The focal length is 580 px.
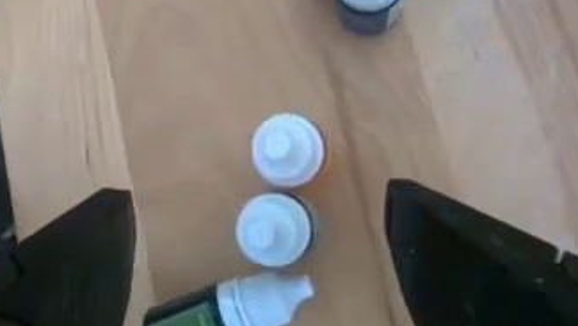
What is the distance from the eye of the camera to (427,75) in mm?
170

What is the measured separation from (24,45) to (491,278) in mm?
167

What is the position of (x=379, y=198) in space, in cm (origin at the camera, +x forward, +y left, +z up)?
(17.1, -2.5, -1.0)

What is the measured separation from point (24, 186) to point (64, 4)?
6.3 centimetres

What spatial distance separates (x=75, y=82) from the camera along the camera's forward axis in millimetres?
182

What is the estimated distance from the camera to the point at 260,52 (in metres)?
0.176

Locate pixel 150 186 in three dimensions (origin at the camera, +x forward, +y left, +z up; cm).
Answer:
(17.8, 4.4, -0.7)

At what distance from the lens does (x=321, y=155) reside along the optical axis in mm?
142

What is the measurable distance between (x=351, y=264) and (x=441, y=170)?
3.7cm

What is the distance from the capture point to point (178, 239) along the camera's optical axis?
177 millimetres

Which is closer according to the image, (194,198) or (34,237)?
(34,237)

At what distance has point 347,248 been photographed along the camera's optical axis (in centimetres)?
17.1

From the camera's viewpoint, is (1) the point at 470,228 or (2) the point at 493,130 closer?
(1) the point at 470,228

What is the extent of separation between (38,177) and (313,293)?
3.76 inches

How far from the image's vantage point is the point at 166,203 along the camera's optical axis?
0.582ft

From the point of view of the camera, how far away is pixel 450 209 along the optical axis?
92 mm

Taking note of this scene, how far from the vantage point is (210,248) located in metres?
0.176

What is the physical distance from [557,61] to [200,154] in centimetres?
10.4

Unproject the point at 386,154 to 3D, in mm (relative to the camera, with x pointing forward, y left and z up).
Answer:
(170, -27, 3)

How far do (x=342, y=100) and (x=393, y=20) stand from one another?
0.027 meters
